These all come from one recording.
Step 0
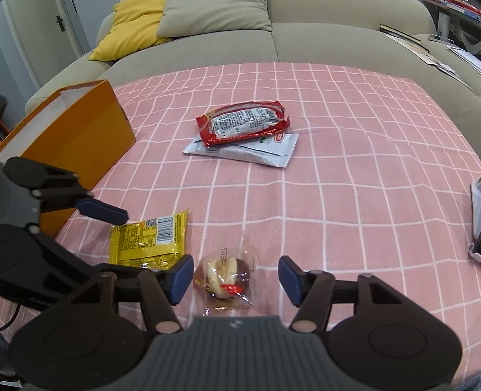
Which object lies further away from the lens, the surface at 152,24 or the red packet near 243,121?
The surface at 152,24.
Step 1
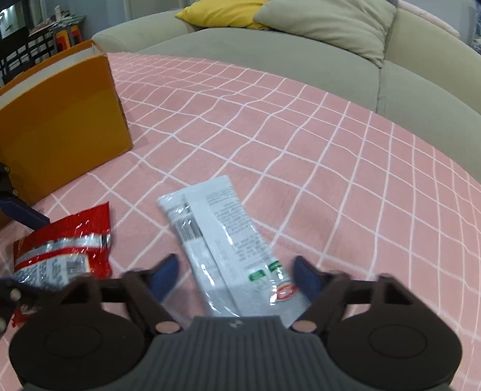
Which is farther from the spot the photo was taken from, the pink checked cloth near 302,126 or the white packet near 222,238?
The pink checked cloth.
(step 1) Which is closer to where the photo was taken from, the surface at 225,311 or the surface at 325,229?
The surface at 225,311.
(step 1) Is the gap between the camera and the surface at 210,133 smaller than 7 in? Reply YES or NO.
NO.
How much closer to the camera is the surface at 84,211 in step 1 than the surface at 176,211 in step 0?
2.7 in.
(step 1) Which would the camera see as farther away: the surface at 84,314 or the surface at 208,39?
The surface at 208,39.
